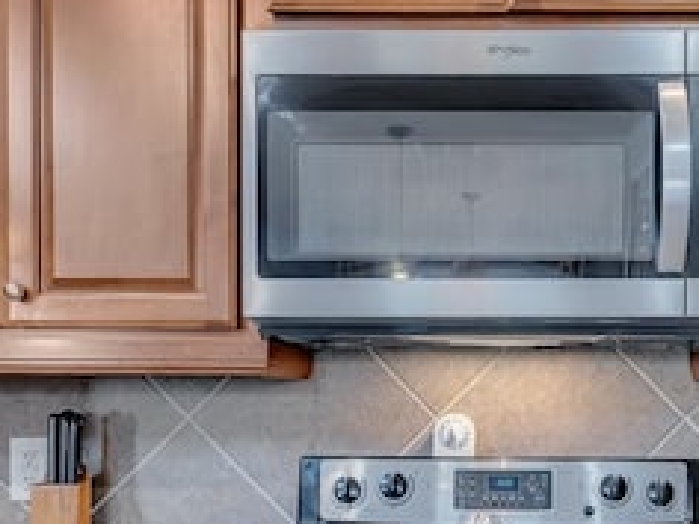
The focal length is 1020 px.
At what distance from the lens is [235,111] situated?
1.56 m

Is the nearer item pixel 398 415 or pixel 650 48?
pixel 650 48

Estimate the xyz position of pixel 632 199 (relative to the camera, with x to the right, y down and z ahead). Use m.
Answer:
(0.40, -0.09, 1.42)

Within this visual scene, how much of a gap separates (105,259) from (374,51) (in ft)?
1.61

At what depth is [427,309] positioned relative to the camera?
1.44m

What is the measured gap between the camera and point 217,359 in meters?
1.55

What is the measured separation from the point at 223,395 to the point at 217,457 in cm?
11

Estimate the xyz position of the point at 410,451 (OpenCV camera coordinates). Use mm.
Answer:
(108, 337, 1785)

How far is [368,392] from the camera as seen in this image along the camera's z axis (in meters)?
1.81

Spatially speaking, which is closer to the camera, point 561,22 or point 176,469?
point 561,22

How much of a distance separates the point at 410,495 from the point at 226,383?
397 mm

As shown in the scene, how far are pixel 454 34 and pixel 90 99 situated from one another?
1.76 feet

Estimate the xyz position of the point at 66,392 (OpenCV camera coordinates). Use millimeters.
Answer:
(-497, 239, 1894)

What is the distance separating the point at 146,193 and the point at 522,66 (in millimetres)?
572

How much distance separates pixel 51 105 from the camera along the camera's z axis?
1595mm

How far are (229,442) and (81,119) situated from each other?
607 millimetres

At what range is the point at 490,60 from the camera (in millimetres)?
1479

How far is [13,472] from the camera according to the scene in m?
1.90

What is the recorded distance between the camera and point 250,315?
1.50 m

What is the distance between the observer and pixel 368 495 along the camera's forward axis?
1.71 m

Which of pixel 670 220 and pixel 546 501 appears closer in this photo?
pixel 670 220
